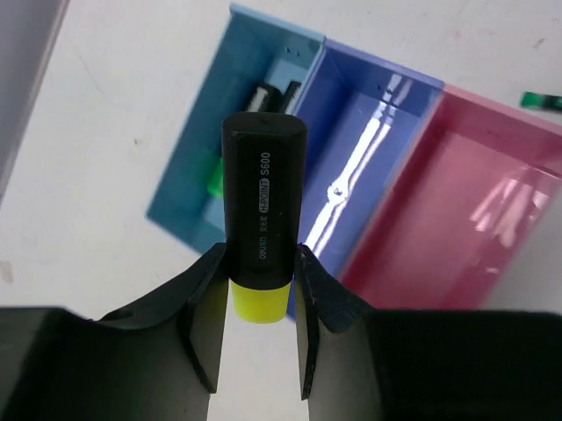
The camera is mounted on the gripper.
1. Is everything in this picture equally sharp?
No, the items lower down and toward the edges look soft and blurry, while the lettering up close is readable.
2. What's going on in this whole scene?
A pair of dark gripper fingers is holding up a black and yellow pen-like item with S600 printed on it. Below it, teal, blue and pink trays sit side by side on a whitish surface. The teal one has some black and green items in it, and another green item lies off to the right.
3. What depth does the camera see the teal tray at 189,189 at? Answer in a sentence.
Seen from the camera, the teal tray at 189,189 lies at a depth of 29.2 centimeters.
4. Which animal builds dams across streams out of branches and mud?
The beaver
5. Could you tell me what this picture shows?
A dark gripper holds a black pen-like object with a yellow end above three colored trays on a pale surface.
